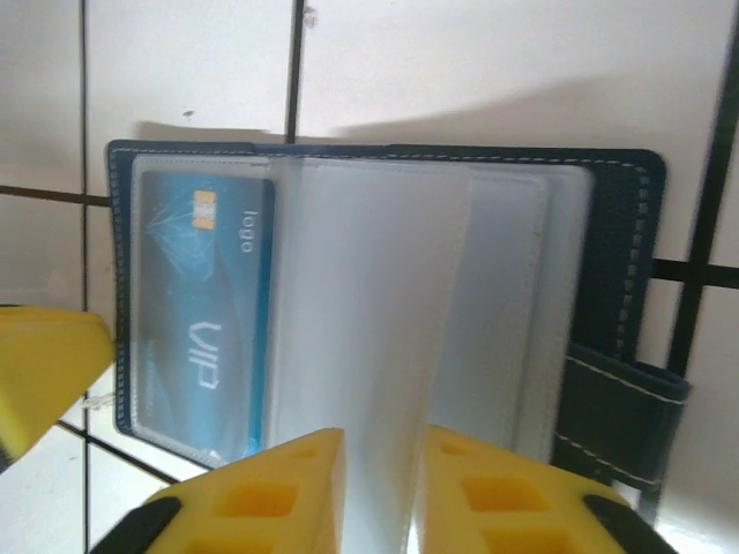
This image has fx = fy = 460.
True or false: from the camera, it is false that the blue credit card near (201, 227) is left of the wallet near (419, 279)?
False
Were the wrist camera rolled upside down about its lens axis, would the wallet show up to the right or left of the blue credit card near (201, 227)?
Left
